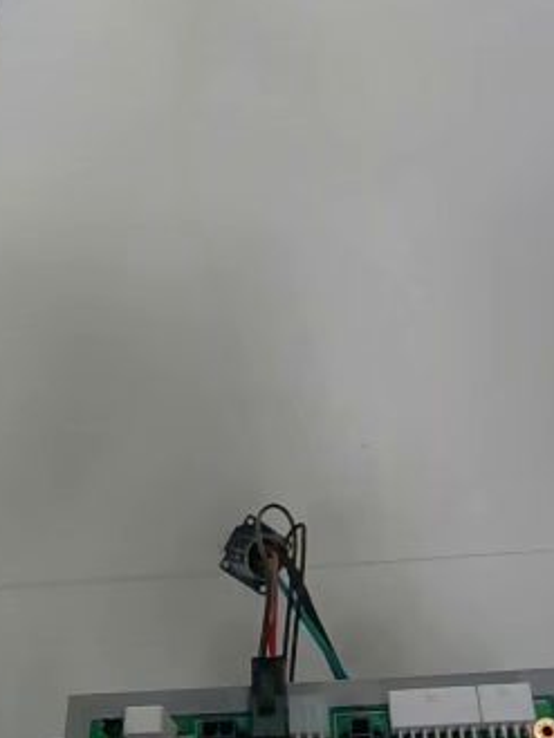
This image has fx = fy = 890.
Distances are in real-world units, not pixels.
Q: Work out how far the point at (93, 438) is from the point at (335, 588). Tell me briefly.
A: Estimated: 20.5cm.
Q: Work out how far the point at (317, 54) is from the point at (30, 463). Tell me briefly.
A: Estimated: 52.7cm.
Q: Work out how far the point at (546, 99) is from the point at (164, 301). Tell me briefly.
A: Estimated: 39.3cm.
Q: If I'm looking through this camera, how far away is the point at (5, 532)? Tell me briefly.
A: Somewhere near 56.9cm.
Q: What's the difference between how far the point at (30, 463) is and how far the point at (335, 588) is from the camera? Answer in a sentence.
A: It's 8.8cm deeper.
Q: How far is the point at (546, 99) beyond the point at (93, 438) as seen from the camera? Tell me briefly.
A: 18.7cm, approximately.
